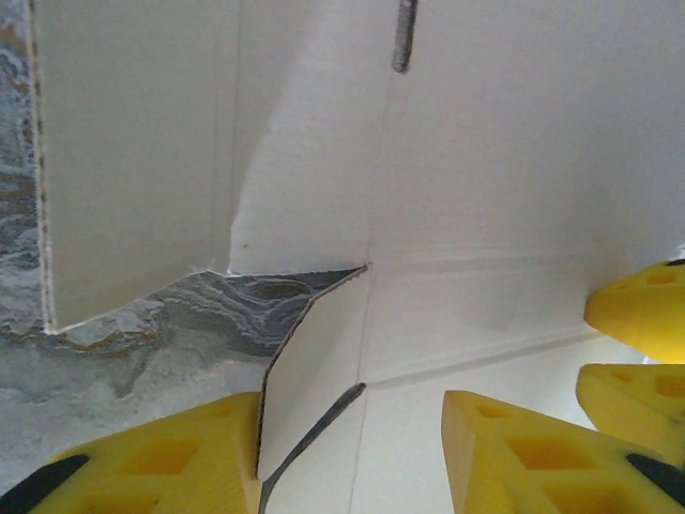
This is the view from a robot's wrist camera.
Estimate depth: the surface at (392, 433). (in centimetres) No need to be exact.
14
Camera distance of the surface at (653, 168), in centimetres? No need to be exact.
18
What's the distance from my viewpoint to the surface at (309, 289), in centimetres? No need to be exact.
11
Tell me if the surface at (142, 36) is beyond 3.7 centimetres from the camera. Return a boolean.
true
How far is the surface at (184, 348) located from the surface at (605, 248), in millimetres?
172
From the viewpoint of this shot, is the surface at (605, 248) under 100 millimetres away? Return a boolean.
false
